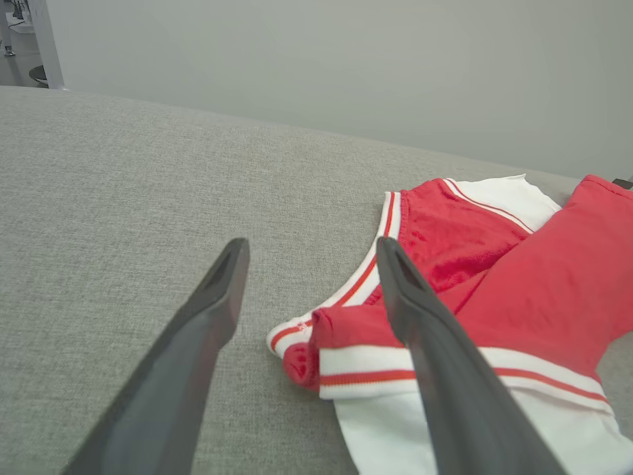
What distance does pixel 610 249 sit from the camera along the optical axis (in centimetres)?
25.0

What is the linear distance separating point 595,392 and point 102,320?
0.774 feet

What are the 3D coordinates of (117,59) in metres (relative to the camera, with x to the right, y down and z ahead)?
(-0.328, -0.293, 0.495)

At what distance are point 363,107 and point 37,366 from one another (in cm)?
57.2

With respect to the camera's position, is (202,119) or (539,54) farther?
(539,54)

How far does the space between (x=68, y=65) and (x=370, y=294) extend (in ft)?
2.066

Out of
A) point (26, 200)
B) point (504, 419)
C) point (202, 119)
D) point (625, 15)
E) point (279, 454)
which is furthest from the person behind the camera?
point (625, 15)

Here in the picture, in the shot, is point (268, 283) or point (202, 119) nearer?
point (268, 283)

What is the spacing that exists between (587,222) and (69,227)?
0.387 metres

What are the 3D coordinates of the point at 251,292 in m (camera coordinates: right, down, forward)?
(-0.035, 0.029, 0.172)

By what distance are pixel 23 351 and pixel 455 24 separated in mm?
626

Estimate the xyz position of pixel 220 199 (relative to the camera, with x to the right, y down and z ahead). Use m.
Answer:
(-0.066, -0.026, 0.219)

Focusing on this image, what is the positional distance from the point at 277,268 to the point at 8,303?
13.0 cm

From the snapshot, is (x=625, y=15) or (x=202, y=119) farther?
(x=625, y=15)

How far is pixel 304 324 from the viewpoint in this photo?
6.22 inches

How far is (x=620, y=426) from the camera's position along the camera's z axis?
0.173 meters

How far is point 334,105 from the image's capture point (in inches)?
22.46

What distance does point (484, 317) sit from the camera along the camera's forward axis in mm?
166

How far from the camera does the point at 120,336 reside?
0.460 feet

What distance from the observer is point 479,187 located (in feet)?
1.029

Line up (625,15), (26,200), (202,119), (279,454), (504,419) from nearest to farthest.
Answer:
(504,419) < (279,454) < (26,200) < (202,119) < (625,15)

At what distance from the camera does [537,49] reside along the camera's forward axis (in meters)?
0.522

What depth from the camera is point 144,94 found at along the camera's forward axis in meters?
0.534
